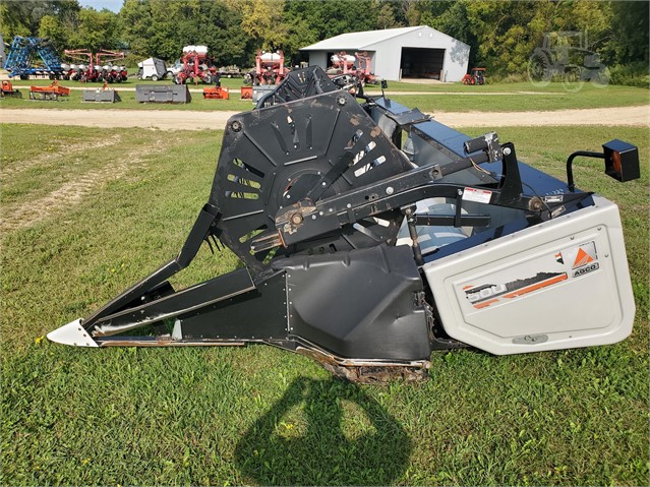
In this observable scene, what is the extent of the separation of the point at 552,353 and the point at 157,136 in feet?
39.7

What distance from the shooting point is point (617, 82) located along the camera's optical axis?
3056cm

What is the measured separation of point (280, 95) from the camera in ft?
15.3

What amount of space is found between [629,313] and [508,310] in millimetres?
719

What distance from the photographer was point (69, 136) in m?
12.3

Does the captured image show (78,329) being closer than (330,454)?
No

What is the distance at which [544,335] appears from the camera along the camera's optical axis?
2777 millimetres

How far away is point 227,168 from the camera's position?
110 inches

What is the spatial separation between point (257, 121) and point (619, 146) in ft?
6.89

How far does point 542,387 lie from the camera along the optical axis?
291 cm

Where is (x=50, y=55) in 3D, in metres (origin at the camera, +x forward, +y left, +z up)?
(32.84, 18.91, 12.96)

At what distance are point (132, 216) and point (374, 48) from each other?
1459 inches

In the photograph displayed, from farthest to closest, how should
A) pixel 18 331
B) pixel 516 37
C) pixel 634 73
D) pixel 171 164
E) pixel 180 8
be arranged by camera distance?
pixel 180 8 → pixel 516 37 → pixel 634 73 → pixel 171 164 → pixel 18 331

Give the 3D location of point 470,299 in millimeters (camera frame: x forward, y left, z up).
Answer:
(2672, -815, -313)

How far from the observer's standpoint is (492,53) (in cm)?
3794

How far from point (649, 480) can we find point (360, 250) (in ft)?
6.05

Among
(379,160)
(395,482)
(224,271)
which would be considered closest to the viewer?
(395,482)

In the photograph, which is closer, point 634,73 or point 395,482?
point 395,482

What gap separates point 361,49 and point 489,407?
3899 centimetres

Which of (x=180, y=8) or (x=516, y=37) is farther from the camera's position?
(x=180, y=8)

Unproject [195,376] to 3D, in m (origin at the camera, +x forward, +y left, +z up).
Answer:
(3.02, 0.82, -0.84)

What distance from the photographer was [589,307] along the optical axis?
272 cm

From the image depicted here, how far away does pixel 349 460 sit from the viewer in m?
2.46
